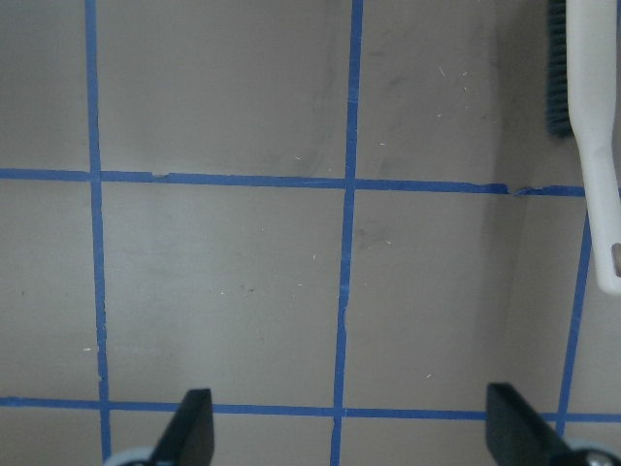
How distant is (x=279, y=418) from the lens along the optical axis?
18.68 inches

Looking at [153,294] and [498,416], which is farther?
[153,294]

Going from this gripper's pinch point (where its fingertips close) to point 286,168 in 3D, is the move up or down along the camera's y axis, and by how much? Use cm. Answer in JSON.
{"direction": "up", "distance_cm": 12.1}

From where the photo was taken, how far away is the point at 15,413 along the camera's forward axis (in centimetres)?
47.3

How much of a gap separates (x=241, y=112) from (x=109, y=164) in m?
0.136

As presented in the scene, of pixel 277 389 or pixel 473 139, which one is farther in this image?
pixel 277 389

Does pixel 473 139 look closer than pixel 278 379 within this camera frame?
Yes

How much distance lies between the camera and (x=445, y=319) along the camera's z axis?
1.494ft

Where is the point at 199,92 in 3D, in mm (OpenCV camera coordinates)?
(-104, -131, 417)

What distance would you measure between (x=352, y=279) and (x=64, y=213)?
0.945 ft

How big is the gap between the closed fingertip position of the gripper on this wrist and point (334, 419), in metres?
0.345

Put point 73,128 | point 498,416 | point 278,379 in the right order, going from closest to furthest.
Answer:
1. point 498,416
2. point 73,128
3. point 278,379

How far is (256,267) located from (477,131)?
248mm

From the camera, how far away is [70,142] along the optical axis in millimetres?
425

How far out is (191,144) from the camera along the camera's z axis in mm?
425

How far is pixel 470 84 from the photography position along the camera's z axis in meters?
0.416

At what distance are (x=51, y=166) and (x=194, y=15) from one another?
0.196m

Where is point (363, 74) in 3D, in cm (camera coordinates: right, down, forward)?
(4.8, -14.8, 41.4)

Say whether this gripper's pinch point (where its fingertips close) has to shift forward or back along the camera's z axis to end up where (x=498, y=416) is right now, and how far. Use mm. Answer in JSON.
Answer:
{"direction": "back", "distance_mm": 24}

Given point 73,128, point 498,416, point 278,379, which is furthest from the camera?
point 278,379

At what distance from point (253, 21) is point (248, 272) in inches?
9.18

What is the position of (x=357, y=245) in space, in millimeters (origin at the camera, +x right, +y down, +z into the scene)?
(45, 10, 442)

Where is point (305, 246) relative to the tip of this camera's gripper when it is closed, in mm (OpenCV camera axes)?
(-19, -46, 282)

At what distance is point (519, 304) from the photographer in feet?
1.485

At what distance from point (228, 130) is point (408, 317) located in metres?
0.255

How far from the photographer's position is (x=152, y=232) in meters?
0.439

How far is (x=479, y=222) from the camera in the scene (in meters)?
0.438
